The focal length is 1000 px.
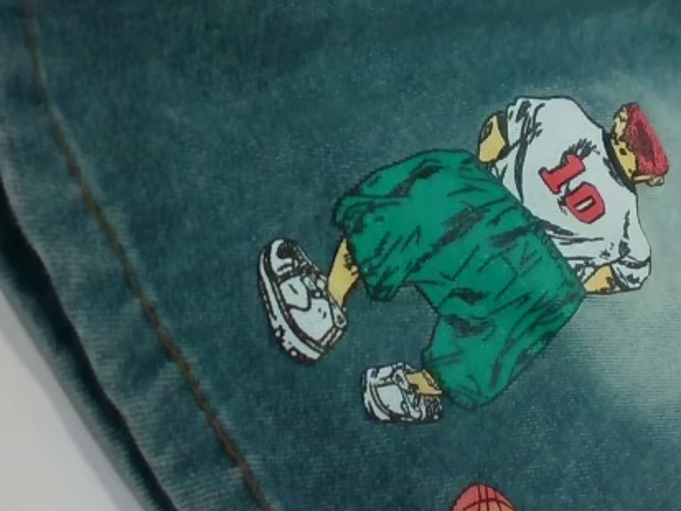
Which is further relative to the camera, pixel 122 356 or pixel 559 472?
pixel 559 472

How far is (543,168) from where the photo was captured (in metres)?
0.263

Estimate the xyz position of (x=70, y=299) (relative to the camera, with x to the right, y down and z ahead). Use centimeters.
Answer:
(-4.5, 0.7, 16.7)

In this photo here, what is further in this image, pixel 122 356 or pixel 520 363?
pixel 520 363

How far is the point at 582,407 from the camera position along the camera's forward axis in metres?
0.243

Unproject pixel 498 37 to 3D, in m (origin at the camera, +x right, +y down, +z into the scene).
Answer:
(0.042, -0.058, 0.267)

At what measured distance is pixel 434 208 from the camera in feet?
0.752

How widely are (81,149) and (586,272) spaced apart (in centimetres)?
13.7

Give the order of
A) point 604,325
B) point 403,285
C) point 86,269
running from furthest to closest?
point 604,325 → point 403,285 → point 86,269

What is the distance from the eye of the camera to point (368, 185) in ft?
0.720

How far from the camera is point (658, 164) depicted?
0.298 m

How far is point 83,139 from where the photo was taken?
0.577 feet

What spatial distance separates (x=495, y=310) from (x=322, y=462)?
0.210ft

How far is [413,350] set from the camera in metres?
0.215

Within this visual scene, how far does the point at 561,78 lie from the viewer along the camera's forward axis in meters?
0.282

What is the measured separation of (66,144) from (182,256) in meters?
0.029

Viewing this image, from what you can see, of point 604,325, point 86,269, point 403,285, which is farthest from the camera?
point 604,325

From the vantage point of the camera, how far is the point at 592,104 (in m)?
0.287

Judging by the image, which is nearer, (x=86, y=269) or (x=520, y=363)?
(x=86, y=269)

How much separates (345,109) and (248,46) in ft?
0.094

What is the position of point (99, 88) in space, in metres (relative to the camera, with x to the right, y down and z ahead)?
(-0.043, -0.030, 0.180)

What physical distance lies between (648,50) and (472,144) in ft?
0.332
